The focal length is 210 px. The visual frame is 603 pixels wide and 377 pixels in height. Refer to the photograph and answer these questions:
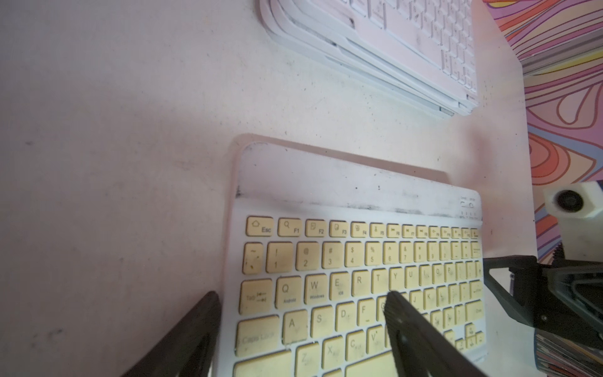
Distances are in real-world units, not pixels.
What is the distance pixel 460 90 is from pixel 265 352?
25.6 centimetres

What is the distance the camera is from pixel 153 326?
0.274 ft

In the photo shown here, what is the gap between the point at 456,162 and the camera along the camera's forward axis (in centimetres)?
25.3

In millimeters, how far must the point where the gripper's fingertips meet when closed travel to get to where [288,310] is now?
12

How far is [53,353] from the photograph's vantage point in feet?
0.226

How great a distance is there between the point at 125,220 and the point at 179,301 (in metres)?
0.038

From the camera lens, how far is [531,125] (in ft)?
1.802

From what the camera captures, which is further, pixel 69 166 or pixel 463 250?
pixel 463 250

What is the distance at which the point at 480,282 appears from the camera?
0.195m

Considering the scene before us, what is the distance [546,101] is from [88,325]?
866 millimetres

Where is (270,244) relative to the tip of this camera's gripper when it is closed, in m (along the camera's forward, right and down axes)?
(0.008, -0.016, -0.023)

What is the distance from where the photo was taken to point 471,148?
0.935 ft

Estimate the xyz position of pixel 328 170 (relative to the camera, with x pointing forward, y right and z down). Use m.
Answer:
(0.123, 0.015, -0.008)

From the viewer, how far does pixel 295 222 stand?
11.0cm

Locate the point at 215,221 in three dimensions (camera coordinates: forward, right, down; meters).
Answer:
(0.099, -0.040, 0.016)

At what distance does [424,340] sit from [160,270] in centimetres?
10.0

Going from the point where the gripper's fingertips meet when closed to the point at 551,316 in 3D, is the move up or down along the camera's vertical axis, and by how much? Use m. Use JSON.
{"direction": "down", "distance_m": 0.075}

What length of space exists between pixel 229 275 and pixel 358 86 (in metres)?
0.148

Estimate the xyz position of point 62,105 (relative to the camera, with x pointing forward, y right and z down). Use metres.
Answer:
(0.073, -0.083, -0.026)

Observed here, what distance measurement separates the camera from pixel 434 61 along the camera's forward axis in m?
0.176

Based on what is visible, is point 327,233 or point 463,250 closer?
point 327,233

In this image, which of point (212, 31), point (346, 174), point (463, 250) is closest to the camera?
point (212, 31)

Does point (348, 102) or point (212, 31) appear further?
point (348, 102)

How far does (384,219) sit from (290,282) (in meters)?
0.074

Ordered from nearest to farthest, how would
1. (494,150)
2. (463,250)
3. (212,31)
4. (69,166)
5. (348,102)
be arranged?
1. (69,166)
2. (212,31)
3. (348,102)
4. (463,250)
5. (494,150)

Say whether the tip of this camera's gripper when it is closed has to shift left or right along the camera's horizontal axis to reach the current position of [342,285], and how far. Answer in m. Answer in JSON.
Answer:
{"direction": "right", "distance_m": 0.022}

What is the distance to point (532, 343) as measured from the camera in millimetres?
408
